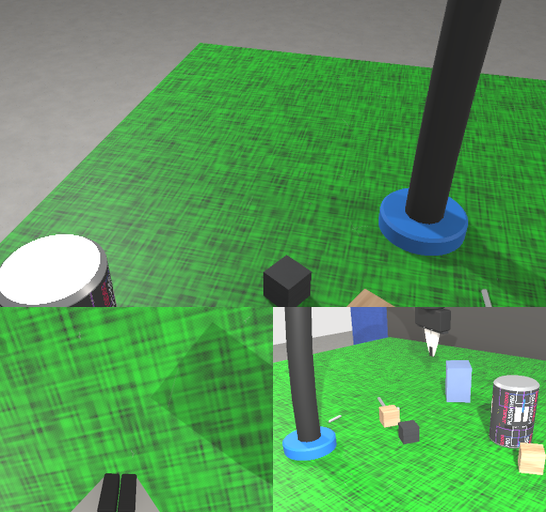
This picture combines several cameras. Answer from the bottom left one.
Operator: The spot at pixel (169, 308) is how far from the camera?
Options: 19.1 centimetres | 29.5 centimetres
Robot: 19.1 centimetres
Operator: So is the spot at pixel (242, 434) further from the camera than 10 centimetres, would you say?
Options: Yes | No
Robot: Yes
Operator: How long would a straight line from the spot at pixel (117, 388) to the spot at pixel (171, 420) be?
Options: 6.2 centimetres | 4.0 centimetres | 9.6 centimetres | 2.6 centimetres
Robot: 4.0 centimetres
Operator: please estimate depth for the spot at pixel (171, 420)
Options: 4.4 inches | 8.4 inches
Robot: 8.4 inches
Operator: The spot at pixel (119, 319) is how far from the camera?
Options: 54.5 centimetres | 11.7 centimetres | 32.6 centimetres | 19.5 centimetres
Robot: 19.5 centimetres
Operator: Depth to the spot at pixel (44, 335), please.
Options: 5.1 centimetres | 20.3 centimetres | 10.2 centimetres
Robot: 20.3 centimetres
